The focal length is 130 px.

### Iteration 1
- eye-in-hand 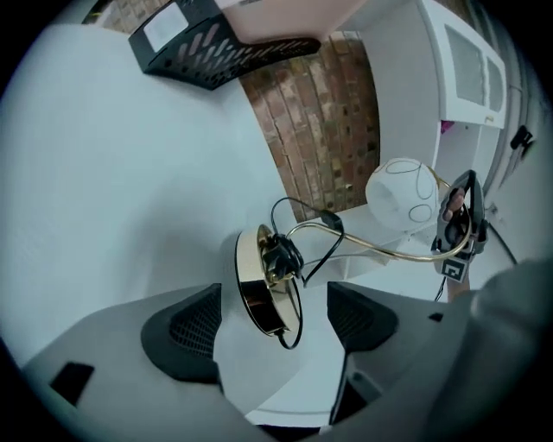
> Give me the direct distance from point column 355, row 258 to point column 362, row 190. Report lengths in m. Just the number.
0.376
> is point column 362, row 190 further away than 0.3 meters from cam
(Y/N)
Y
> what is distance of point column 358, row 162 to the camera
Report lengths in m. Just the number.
0.514

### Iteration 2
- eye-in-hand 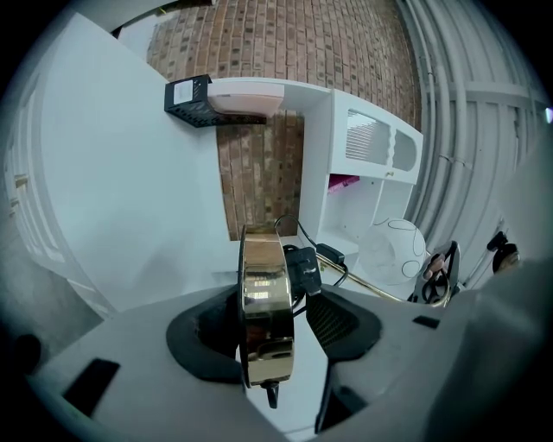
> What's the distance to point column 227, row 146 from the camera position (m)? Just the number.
0.601
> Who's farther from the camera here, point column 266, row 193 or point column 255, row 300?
point column 266, row 193
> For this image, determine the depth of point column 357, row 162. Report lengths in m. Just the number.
0.428
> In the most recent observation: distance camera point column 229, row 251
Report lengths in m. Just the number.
0.670
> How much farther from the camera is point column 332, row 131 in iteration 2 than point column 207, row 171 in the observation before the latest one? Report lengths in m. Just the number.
0.161
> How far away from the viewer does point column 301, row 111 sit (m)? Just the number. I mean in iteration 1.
0.388
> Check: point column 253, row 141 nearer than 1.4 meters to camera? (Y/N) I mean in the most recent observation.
Y
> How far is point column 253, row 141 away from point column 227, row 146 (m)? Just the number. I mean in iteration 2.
0.137
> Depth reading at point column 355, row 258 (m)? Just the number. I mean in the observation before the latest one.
0.652
